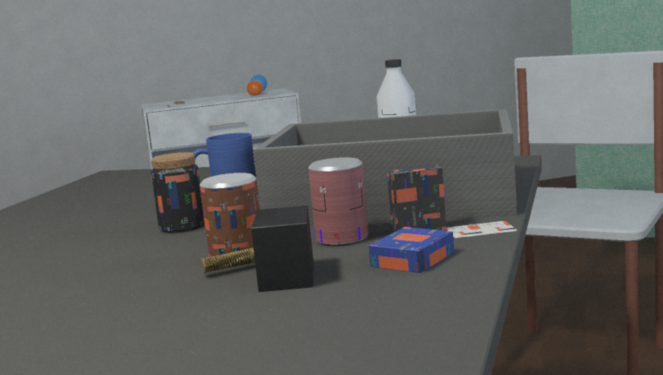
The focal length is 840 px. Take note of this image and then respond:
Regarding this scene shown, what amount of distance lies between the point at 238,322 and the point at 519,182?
2.260 ft

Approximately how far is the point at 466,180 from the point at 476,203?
37 millimetres

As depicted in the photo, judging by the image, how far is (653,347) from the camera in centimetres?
243.1

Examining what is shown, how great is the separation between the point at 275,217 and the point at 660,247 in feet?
5.522

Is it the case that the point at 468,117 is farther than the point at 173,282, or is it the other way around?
the point at 468,117

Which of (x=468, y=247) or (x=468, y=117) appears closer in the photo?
(x=468, y=247)

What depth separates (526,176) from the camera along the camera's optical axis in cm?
145.6

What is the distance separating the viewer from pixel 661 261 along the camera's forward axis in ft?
7.756

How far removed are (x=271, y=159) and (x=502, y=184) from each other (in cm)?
33.9

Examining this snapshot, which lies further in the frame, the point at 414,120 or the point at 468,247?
the point at 414,120

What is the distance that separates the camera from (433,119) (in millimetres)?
1446

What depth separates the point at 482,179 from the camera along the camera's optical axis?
1.207m

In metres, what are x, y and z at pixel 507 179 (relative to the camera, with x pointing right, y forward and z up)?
(0.253, 1.201, 0.011)

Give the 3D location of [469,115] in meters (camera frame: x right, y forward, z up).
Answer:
(0.235, 1.434, 0.123)

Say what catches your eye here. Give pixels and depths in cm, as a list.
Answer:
- card [481,229]: 115.1 cm
- jar [177,192]: 127.2 cm
- box [417,198]: 115.0 cm
- can [338,201]: 112.1 cm

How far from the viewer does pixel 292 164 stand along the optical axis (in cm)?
124.8

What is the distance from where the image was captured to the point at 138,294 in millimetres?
1013

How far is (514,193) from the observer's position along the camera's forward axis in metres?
1.204
